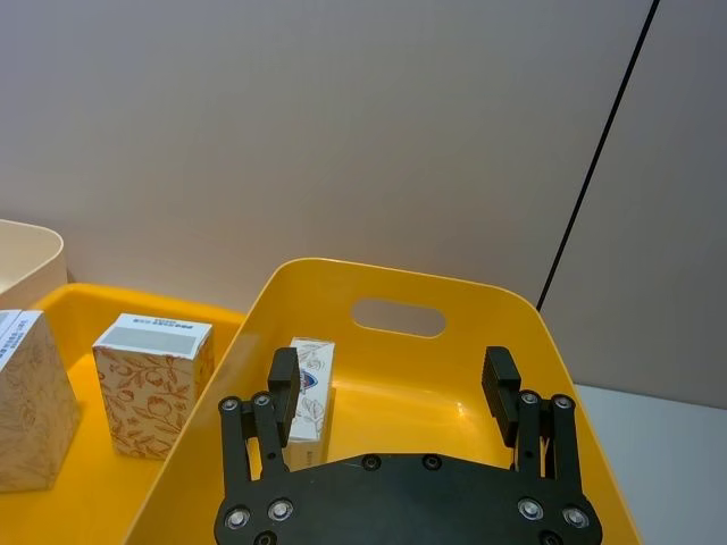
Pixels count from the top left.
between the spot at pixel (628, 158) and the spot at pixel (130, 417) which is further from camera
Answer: The spot at pixel (628, 158).
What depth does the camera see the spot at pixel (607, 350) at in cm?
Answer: 42.7 cm.
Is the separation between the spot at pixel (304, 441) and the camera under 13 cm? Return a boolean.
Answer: False
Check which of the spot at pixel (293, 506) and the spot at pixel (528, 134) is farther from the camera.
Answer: The spot at pixel (528, 134).
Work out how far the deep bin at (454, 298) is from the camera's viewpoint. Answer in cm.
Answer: 36.2 cm.
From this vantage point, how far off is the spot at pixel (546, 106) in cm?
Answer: 32.8 cm.
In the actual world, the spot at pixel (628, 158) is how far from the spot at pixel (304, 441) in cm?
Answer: 31.2 cm.
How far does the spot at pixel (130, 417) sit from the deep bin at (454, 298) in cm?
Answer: 25.0 cm.
